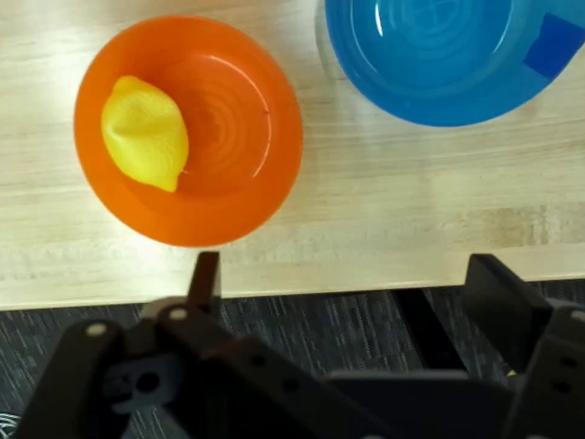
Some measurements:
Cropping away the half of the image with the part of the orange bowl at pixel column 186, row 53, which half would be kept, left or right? Right.
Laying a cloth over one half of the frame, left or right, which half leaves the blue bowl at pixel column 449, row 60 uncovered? Left.
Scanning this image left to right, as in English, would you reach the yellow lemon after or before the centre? Before.
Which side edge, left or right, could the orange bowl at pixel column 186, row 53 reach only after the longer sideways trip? Right.
